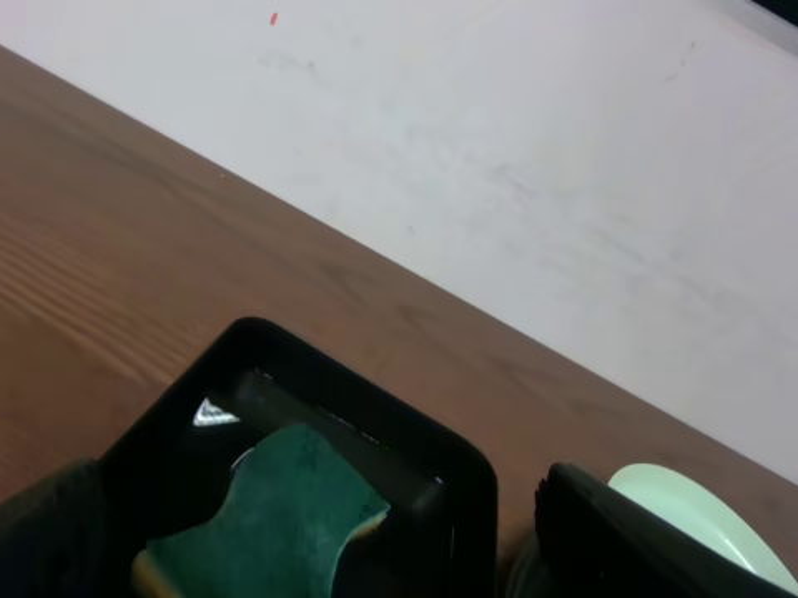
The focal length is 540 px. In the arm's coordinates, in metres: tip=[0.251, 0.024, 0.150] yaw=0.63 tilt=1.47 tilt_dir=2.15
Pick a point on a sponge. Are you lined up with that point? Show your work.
Sponge: pixel (271, 524)
Where the gripper would land if lowered vertically: below the image
Offset right in the image ~ 0.041 m
Offset up in the image ~ 0.090 m
Image right, in the arm's axes = (cos(yaw), sin(yaw)) = (cos(0.63), sin(0.63)) = (0.808, 0.589)
Image up, in the arm's axes = (-sin(yaw), cos(yaw)) = (-0.589, 0.808)
Move = offset right * image right + offset up * image up = 0.041 * (0.808, 0.589) + 0.090 * (-0.589, 0.808) = (-0.020, 0.097) m
New position = tip + move = (0.251, 0.024) + (-0.020, 0.097) = (0.231, 0.121) m
Length of the move = sqrt((-0.020)**2 + 0.097**2) = 0.099 m
Lined up (within 0.02 m)? 0.099 >= 0.02, so no
